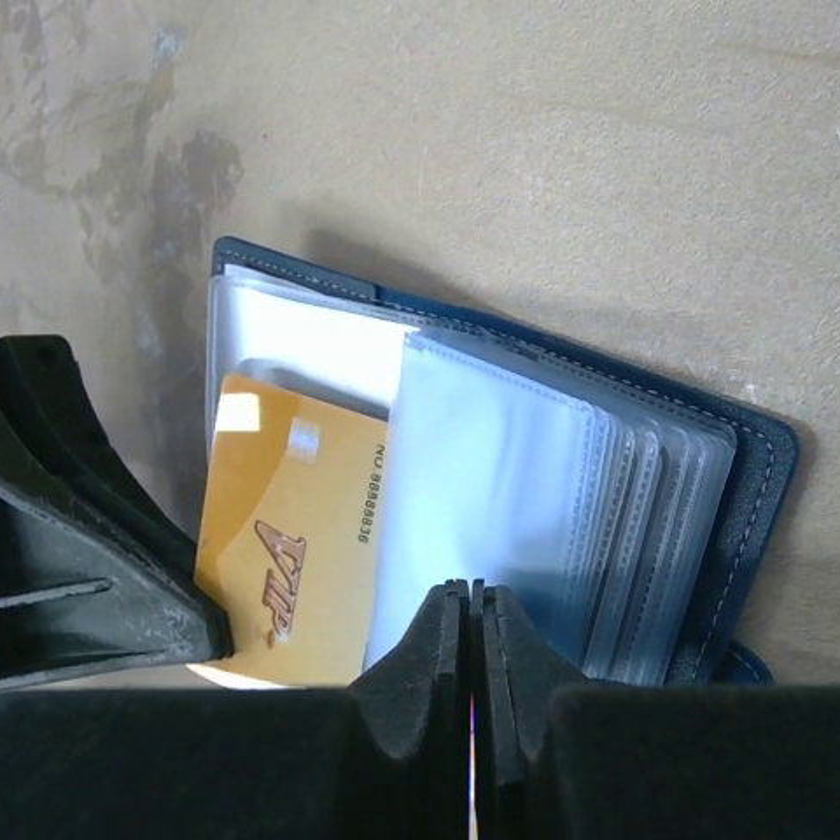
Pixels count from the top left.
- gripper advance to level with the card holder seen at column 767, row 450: 0.4 inches
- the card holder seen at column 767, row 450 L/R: right
